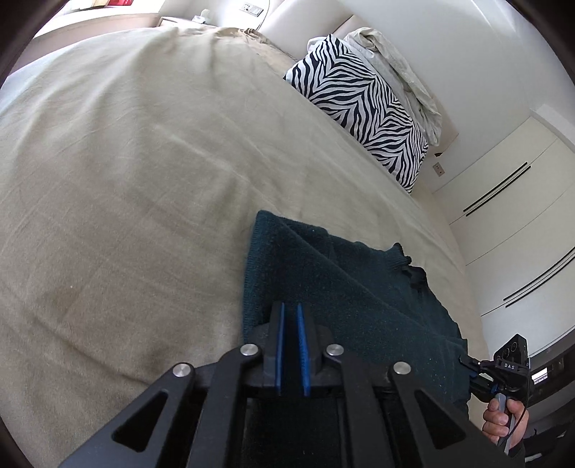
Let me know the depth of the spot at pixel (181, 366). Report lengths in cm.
6.6
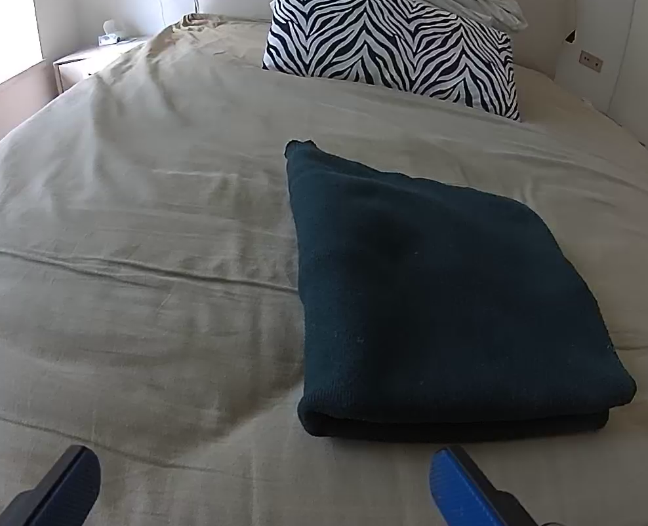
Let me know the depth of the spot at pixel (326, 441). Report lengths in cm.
20.4
